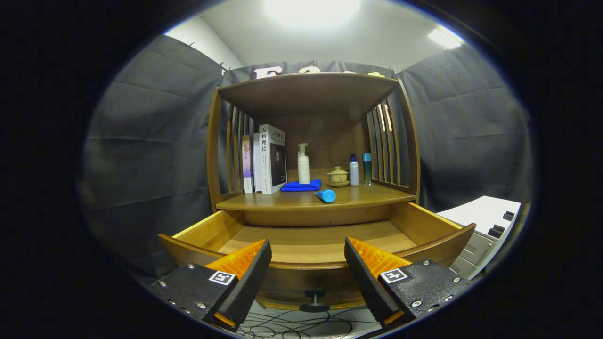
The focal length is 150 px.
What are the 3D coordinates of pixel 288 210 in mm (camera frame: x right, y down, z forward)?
(-38, 93, 346)

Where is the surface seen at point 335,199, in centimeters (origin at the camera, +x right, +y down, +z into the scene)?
(7.7, 7.1, 38.4)

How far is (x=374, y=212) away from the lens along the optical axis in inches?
17.18

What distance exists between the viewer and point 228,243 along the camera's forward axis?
0.34 metres

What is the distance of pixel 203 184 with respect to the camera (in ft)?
2.85

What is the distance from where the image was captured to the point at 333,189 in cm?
54.0

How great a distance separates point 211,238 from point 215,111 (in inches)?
15.08

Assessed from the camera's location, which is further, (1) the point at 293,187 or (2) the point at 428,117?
(2) the point at 428,117

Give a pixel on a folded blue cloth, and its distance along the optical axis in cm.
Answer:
(301, 186), 54.7 cm

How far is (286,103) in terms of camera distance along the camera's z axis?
0.52m

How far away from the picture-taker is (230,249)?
0.31 meters

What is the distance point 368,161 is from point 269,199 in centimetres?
41.8

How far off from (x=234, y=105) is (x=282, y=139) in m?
0.26

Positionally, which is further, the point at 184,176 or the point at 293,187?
the point at 184,176

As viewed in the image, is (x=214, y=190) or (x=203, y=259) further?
(x=214, y=190)

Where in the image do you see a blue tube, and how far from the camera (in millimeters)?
(326, 195), 360 millimeters

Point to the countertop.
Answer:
(264, 201)

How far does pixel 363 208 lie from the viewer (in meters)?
0.44

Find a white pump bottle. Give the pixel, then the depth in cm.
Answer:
[303, 165], 58.7 cm

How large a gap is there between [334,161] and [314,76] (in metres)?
0.44

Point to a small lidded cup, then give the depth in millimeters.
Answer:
(338, 176), 564 millimeters

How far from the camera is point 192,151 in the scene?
0.81 meters
